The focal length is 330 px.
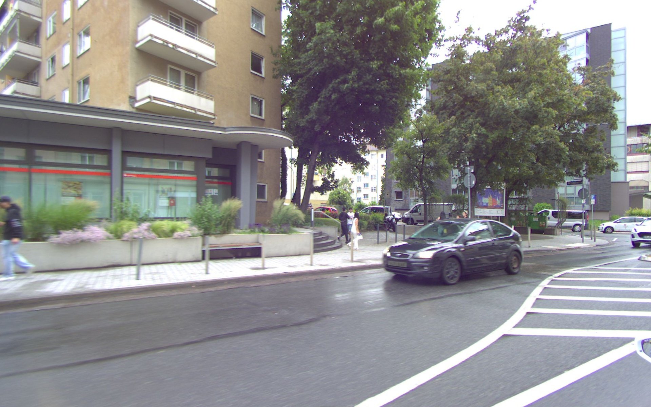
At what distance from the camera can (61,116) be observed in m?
11.5

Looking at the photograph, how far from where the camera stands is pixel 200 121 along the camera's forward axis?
1349cm

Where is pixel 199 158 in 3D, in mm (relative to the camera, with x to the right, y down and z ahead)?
(-5584, -1959, 14493)

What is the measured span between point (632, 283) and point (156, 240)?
39.0ft

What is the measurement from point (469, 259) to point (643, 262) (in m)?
7.31

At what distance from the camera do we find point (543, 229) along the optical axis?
24.0m

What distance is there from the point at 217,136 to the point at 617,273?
46.6ft

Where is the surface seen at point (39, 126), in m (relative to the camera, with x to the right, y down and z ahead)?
(-10.02, -2.65, 11.61)

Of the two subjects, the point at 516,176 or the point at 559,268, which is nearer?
the point at 559,268

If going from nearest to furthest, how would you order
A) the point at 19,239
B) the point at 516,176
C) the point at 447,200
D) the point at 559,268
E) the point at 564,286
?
the point at 564,286
the point at 19,239
the point at 559,268
the point at 516,176
the point at 447,200

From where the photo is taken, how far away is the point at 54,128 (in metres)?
11.8

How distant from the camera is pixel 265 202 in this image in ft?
74.0

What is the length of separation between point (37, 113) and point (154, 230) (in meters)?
5.96

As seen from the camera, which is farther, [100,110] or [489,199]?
[489,199]

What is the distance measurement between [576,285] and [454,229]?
3132mm

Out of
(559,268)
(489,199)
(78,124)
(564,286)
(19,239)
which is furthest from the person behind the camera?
(489,199)

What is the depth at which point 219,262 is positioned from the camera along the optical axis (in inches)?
382

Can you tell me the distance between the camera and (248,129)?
44.9 ft

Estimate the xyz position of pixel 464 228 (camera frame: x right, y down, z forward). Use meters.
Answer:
(3.96, 0.62, 9.66)

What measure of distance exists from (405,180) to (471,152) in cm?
1429

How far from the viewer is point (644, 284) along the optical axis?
701 cm

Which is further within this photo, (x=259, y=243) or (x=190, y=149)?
(x=190, y=149)

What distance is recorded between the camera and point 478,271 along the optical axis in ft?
29.7
